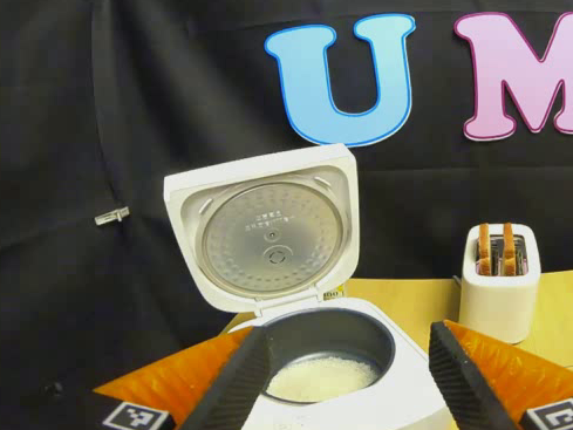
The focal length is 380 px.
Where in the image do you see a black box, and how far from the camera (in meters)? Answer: This photo doesn't show any black box.
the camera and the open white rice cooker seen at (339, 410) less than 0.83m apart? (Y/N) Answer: Y
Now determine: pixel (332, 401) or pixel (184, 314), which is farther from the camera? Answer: pixel (184, 314)
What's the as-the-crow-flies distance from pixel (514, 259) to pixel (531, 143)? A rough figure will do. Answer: around 0.34m
